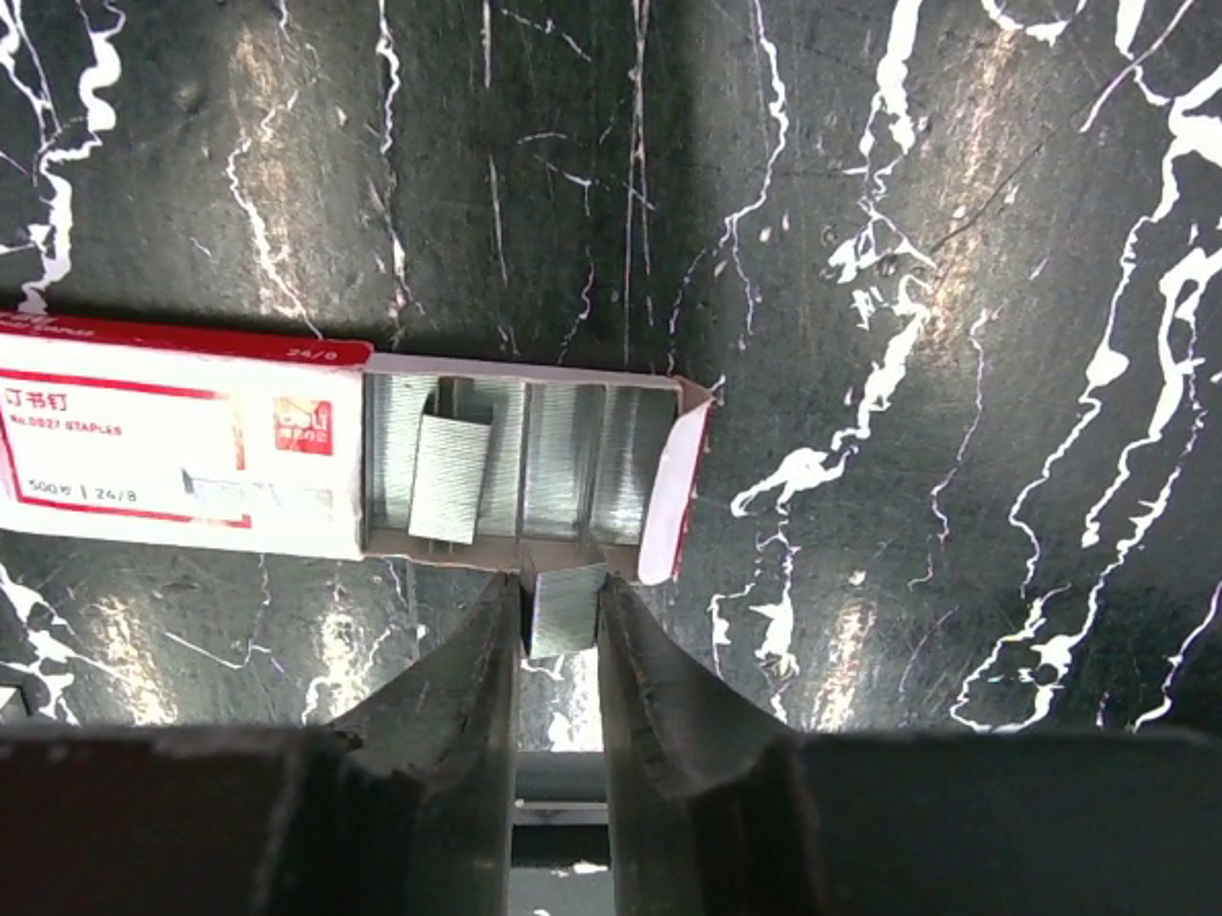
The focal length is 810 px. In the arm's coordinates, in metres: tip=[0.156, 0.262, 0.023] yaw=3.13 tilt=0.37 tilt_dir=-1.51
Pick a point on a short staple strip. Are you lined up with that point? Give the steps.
Short staple strip: at (569, 606)
Where the gripper would land: (563, 600)
Error right in the image ≈ 0.002 m
Error up in the image ≈ 0.003 m
Image right, in the arm's axes = (cos(yaw), sin(yaw)) = (cos(3.13), sin(3.13)) = (-1.000, 0.012)
Image up, in the arm's axes = (-sin(yaw), cos(yaw)) = (-0.012, -1.000)
Move = error right · image right + error up · image up = 0.002 · (-1.000, 0.012) + 0.003 · (-0.012, -1.000) = (-0.002, -0.003) m
Goal = tip + move = (0.156, 0.262) + (-0.002, -0.003) = (0.154, 0.259) m
Distance to move = √((-0.002)² + (-0.003)²) = 0.004 m
Lined up (within 0.02 m)? 0.004 < 0.02, so yes
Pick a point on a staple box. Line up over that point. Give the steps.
Staple box: at (155, 446)
Where the gripper would land: (563, 600)
Error right in the image ≈ -0.069 m
Error up in the image ≈ 0.031 m
Image right, in the arm's axes = (cos(yaw), sin(yaw)) = (cos(3.13), sin(3.13)) = (-1.000, 0.012)
Image up, in the arm's axes = (-sin(yaw), cos(yaw)) = (-0.012, -1.000)
Move = error right · image right + error up · image up = -0.069 · (-1.000, 0.012) + 0.031 · (-0.012, -1.000) = (0.069, -0.032) m
Goal = tip + move = (0.156, 0.262) + (0.069, -0.032) = (0.225, 0.230) m
Distance to move = √(0.069² + (-0.032)²) = 0.076 m
Lined up before moving (within 0.02 m)? 0.076 ≥ 0.02, so no
